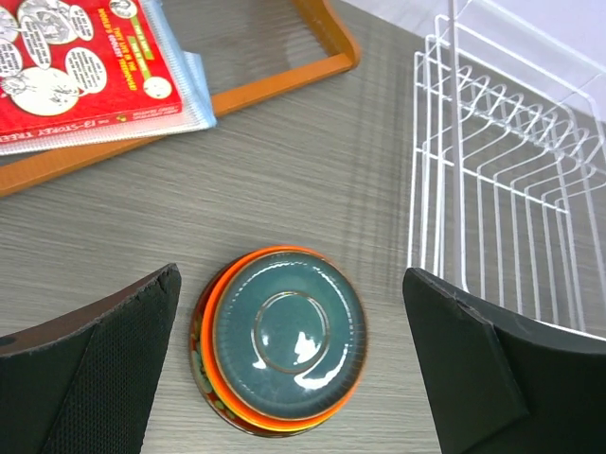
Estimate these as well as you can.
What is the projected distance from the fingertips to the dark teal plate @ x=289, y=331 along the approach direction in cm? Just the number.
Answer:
5.1
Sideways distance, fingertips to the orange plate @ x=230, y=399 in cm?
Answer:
left: 5.3
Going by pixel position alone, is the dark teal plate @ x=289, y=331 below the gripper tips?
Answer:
yes
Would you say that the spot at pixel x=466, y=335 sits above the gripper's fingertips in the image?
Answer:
no
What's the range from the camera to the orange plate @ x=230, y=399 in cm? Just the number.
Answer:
28.2
